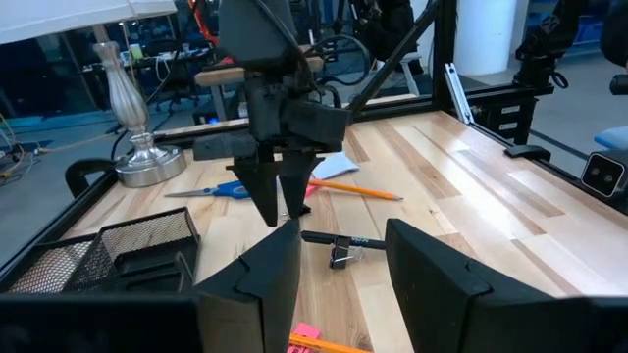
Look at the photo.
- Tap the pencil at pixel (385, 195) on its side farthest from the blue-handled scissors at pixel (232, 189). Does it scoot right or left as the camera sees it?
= left
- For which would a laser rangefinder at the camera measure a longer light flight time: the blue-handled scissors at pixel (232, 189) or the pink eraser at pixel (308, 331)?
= the blue-handled scissors
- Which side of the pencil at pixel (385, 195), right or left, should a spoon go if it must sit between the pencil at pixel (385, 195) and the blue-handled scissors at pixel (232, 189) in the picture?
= left
